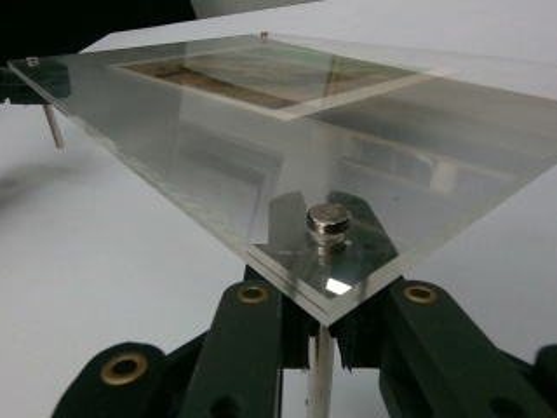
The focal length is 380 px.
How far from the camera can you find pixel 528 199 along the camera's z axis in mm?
164

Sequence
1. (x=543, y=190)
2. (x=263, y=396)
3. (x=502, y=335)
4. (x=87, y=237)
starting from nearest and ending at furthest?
1. (x=263, y=396)
2. (x=502, y=335)
3. (x=543, y=190)
4. (x=87, y=237)

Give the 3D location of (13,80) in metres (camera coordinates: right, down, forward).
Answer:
(-0.200, -0.096, 0.285)

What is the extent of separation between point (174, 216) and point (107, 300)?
0.195 ft

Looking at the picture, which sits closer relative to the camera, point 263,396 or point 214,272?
point 263,396

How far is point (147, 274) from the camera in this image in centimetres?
20.2

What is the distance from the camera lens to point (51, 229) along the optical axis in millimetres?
261

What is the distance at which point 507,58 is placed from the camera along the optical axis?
0.248 meters

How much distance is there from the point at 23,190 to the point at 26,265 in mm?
106

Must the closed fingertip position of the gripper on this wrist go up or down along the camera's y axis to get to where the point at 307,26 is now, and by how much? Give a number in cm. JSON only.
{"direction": "up", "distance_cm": 19.9}

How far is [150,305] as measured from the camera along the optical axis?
0.612ft

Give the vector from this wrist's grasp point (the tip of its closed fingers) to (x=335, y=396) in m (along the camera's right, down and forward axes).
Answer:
(0.009, 0.057, 0.015)

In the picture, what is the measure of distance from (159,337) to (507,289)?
0.147 metres

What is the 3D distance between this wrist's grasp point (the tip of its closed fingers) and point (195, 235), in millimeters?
114

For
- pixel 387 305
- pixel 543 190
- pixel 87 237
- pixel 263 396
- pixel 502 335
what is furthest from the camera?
pixel 87 237

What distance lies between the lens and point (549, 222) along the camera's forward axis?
0.154m

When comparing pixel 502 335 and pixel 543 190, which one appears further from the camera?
pixel 543 190

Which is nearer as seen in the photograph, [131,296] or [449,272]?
[449,272]

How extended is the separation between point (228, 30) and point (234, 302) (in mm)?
471

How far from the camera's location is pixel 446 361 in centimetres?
5.3

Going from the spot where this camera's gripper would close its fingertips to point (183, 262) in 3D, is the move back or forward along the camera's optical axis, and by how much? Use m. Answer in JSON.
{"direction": "forward", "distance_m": 0.088}

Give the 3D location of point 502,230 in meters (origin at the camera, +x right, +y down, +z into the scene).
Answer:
(0.094, 0.009, 0.158)

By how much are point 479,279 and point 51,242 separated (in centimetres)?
25.0

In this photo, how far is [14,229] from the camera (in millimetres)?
276

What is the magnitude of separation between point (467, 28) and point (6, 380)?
0.372m

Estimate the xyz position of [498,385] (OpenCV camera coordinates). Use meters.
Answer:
(0.029, 0.023, 0.049)

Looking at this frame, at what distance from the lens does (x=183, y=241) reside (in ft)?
0.694
